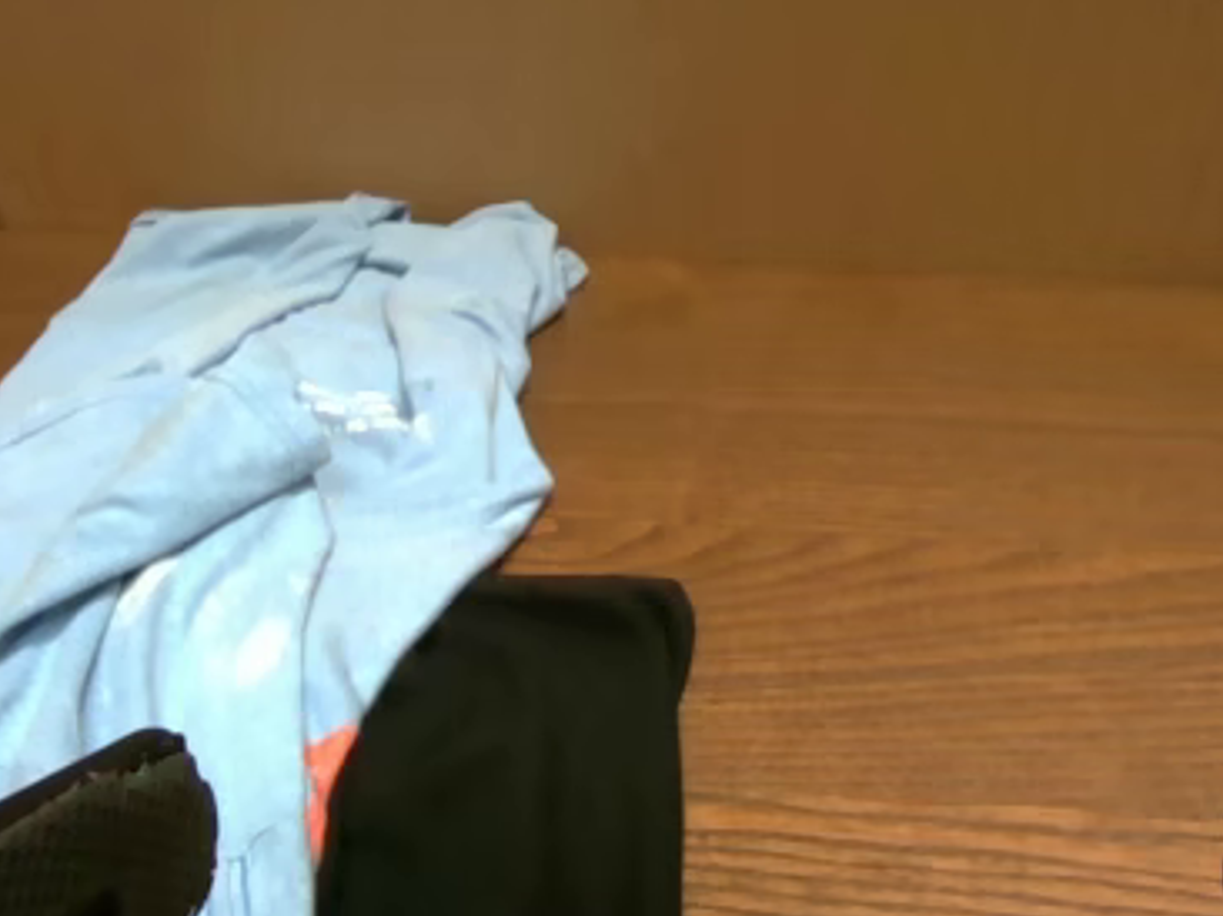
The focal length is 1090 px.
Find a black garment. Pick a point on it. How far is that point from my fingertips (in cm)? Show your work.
Where the fingertips would meet: pixel (711, 791), depth ~ 9.5 cm
Black garment: pixel (499, 874), depth ~ 25.7 cm
Ahead = object depth - fingertip depth = 25.7 - 9.5 = 16.2 cm
Right of the fingertips ~ -5.2 cm
Down from the fingertips ~ 7.7 cm
Straight-line distance = sqrt(ahead**2 + right**2 + down**2) = sqrt(16.2**2 + (-5.2)**2 + 7.7**2) = 18.7 cm
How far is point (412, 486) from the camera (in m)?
0.392
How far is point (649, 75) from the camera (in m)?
0.563
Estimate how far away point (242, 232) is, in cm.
58.0
